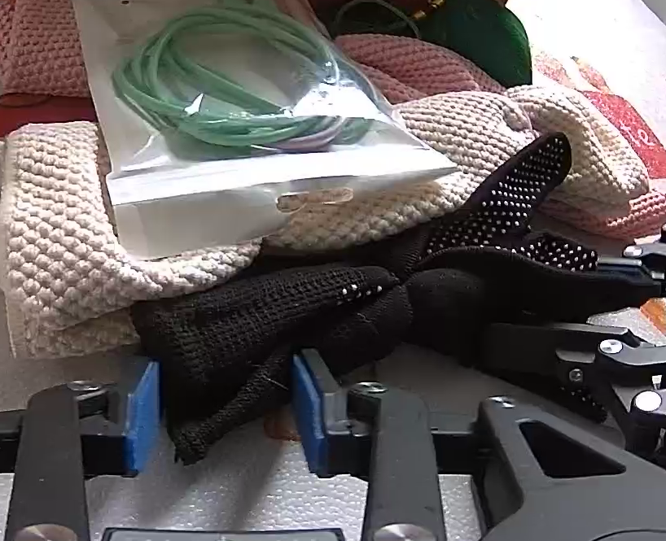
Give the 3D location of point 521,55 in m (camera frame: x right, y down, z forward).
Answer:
(0.102, -0.108, 0.294)

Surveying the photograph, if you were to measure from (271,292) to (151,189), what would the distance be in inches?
1.71

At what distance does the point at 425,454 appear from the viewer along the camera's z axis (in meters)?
0.09

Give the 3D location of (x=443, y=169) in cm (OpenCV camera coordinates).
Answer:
(3.8, -3.3, 20.3)

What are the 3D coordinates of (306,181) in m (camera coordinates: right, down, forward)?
(-0.008, -0.026, 0.178)

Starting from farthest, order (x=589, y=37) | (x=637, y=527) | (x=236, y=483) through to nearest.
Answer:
(x=589, y=37)
(x=236, y=483)
(x=637, y=527)

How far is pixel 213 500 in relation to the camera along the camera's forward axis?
15.6cm

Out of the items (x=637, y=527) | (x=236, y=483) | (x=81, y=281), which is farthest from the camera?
(x=236, y=483)

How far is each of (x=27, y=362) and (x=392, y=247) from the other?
116mm

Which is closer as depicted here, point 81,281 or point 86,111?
point 81,281

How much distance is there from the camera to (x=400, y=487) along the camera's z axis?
0.249 feet

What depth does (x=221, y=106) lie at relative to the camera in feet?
0.62

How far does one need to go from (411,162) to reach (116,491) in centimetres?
13.5

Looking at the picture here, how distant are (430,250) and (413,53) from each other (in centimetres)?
10.7

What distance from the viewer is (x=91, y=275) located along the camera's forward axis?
14.0 centimetres

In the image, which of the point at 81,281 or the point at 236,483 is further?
the point at 236,483

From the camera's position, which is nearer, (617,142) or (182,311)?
(182,311)

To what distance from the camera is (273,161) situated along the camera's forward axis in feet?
0.59

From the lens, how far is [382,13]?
0.29 meters

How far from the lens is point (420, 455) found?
3.34 inches

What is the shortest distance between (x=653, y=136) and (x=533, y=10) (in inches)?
5.46

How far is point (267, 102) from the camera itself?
193 millimetres

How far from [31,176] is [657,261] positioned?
222mm
